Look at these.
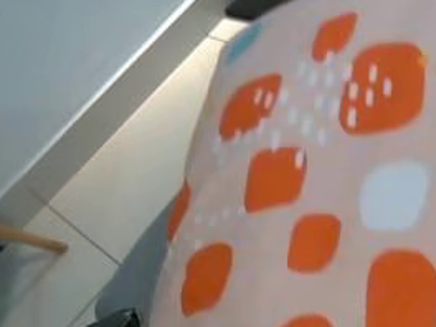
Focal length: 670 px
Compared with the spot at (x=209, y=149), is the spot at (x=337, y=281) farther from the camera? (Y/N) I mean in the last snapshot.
N
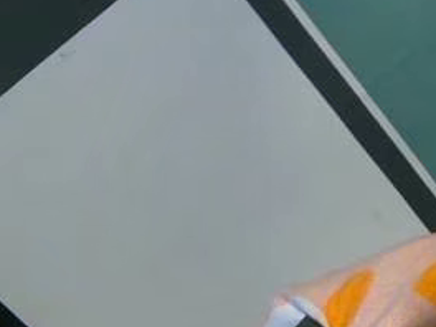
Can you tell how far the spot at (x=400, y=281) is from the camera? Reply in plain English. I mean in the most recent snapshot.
The estimated depth of the spot at (x=400, y=281) from the camera is 96 millimetres.
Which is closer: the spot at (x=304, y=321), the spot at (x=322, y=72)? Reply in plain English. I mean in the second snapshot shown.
Of the spot at (x=304, y=321) and the spot at (x=322, y=72), the camera is closer to the spot at (x=304, y=321).
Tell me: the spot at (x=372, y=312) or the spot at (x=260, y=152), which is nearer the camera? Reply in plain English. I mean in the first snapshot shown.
Depth-wise, of the spot at (x=372, y=312) and the spot at (x=260, y=152), the nearer is the spot at (x=372, y=312).
